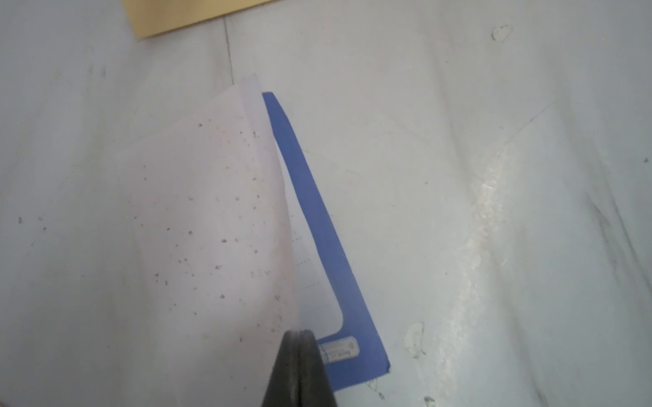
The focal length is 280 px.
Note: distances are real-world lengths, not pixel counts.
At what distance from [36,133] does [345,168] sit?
157 millimetres

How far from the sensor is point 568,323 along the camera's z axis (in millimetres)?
125

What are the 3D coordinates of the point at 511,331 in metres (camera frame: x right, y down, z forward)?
(0.075, 0.049, 0.124)

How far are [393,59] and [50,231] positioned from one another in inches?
7.20

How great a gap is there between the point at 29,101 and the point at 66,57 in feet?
0.095

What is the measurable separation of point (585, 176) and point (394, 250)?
3.51 inches

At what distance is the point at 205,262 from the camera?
4.77 inches

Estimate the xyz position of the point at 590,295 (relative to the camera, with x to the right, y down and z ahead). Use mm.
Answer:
(108, 35, 126)

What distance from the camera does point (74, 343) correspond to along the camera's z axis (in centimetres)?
11.7

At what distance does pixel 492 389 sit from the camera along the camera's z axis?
0.397 feet

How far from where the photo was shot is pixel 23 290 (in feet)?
0.391

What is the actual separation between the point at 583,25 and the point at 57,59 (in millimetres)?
264

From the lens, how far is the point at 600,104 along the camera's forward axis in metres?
0.135

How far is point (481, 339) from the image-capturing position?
12.3 cm

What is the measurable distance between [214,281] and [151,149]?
68 mm

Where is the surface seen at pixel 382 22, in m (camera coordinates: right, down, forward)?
(0.027, -0.085, 0.138)

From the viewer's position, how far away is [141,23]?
0.132 meters

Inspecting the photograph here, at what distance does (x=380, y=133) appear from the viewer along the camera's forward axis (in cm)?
13.1
